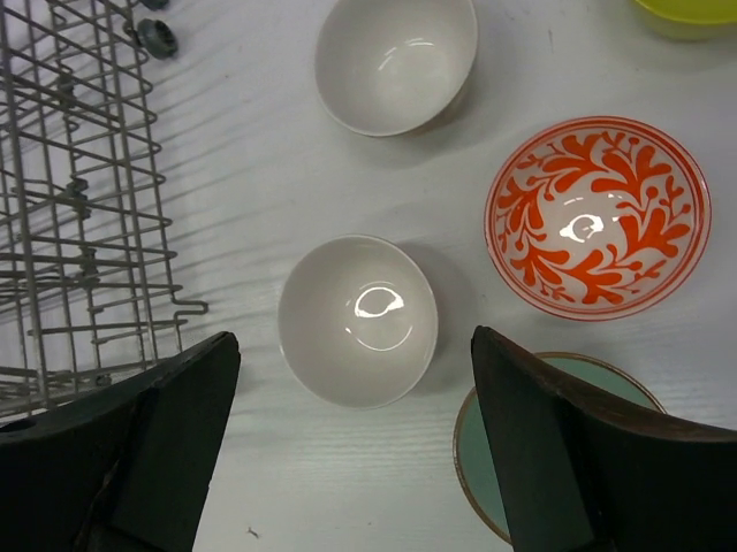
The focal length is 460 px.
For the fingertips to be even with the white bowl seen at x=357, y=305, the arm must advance 137 millimeters.
